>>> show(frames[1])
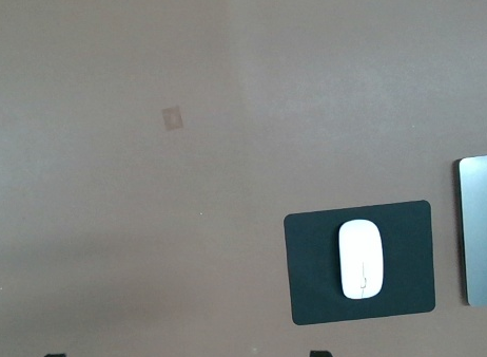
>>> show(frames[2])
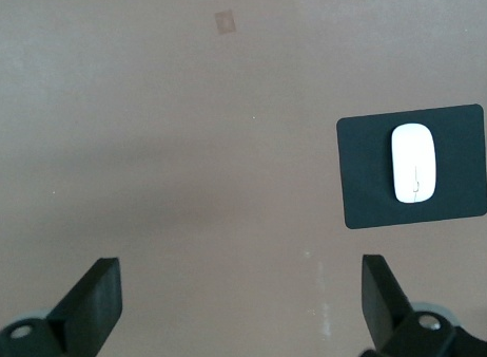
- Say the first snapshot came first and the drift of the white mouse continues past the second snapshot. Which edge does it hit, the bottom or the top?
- the top
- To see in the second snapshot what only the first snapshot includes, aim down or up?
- up
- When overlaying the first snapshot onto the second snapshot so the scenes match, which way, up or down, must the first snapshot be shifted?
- up
